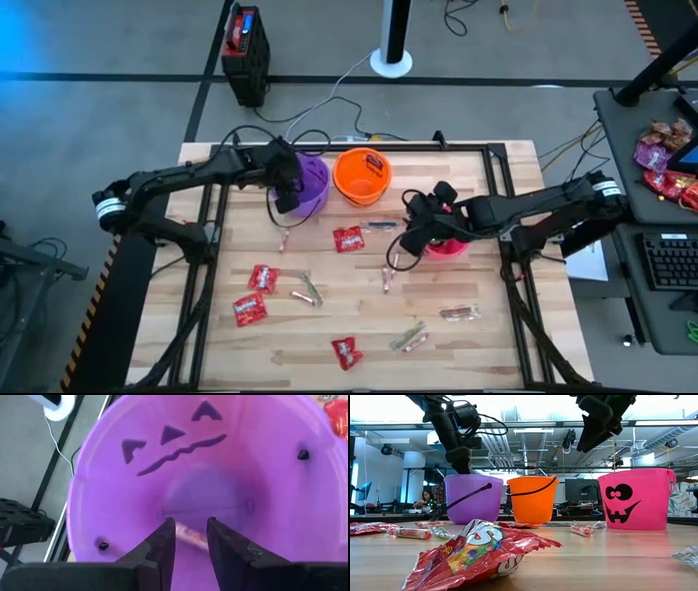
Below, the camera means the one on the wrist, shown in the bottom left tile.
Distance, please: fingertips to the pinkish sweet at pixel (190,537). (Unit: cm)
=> Distance is 11.5 centimetres.
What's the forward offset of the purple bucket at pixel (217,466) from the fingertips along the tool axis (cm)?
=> It's 12.1 centimetres.
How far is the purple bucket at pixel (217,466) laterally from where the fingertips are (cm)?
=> For the purple bucket at pixel (217,466): 4.2 centimetres to the right.
